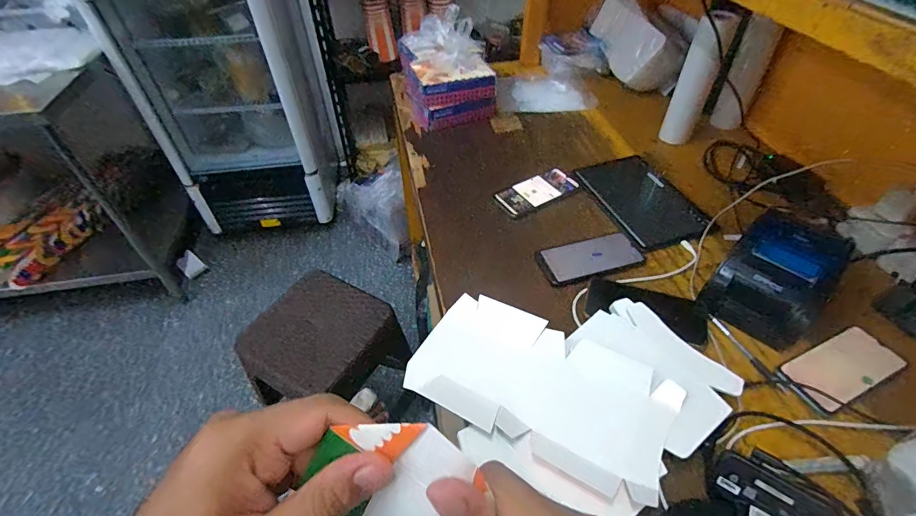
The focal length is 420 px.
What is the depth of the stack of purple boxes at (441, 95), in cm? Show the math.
Edges: (404, 83), (496, 83)
Real size parallel to the image plane ≈ 22.3 cm
Size in the image = 496 − 404 = 92 px
Depth = focal length × real size / size in the image = 420 × 22.3 / 92 = 101.8 cm
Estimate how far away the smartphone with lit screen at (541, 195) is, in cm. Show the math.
Edges: (503, 207), (570, 176)
Real size parallel to the image plane ≈ 14.4 cm
Size in the image = √((570 − 503)² + (207 − 176)²) = 74 px
Depth = focal length × real size / size in the image = 420 × 14.4 / 74 = 81.7 cm
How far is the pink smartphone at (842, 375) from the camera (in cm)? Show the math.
Edges: (800, 396), (883, 345)
Real size parallel to the image plane ≈ 12.8 cm
Size in the image = √((883 − 800)² + (396 − 345)²) = 97 px
Depth = focal length × real size / size in the image = 420 × 12.8 / 97 = 55.4 cm
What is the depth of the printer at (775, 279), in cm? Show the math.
Edges: (819, 224), (747, 334)
Real size parallel to the image plane ≈ 18.7 cm
Size in the image = √((819 − 747)² + (334 − 224)²) = 131 px
Depth = focal length × real size / size in the image = 420 × 18.7 / 131 = 60.0 cm
